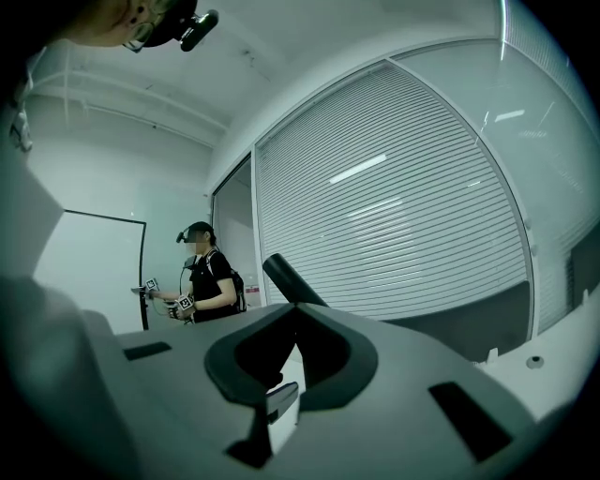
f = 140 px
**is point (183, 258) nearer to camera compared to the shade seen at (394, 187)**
nope

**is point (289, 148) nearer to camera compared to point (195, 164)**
yep

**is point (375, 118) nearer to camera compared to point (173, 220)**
yep

